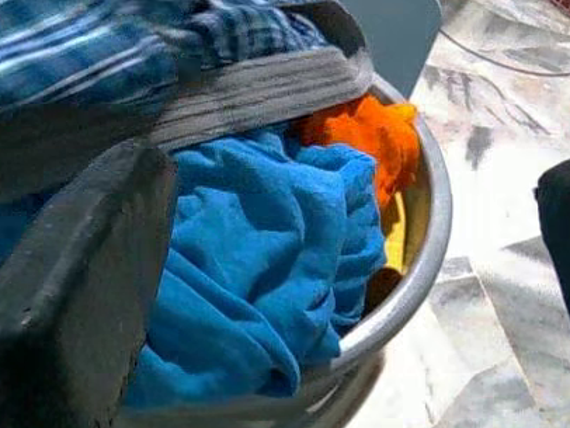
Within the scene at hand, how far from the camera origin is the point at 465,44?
5.162 feet

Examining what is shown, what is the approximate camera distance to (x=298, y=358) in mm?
258

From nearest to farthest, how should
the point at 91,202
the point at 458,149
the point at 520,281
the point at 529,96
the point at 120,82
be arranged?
the point at 91,202 < the point at 120,82 < the point at 520,281 < the point at 458,149 < the point at 529,96

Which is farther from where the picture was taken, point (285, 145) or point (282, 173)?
point (285, 145)

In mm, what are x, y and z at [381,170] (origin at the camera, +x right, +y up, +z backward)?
(62, 28, -362)

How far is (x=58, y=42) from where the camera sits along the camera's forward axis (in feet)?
0.709

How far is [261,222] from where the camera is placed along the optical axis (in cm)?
25.4

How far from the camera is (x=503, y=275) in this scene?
107.1 centimetres

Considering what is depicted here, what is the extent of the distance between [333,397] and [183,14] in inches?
11.44

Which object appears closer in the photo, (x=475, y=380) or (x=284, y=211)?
(x=284, y=211)

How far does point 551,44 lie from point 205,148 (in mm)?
1663

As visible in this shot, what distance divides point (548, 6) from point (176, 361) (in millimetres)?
1937

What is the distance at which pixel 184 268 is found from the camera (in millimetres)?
239

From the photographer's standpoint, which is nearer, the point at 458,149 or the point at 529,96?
the point at 458,149

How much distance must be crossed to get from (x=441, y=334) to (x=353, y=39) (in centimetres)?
72.1

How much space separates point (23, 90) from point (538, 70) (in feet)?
5.216

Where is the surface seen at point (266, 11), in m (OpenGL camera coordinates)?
(-0.010, 0.109, -0.297)

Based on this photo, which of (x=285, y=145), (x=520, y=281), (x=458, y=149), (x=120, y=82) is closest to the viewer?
(x=120, y=82)

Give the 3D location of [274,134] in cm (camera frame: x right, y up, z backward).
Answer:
(-0.6, 4.1, -29.2)

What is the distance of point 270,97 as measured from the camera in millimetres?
287

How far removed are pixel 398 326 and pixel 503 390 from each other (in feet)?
2.371

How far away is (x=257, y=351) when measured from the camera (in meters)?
0.238

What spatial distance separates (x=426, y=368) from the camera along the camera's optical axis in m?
0.943
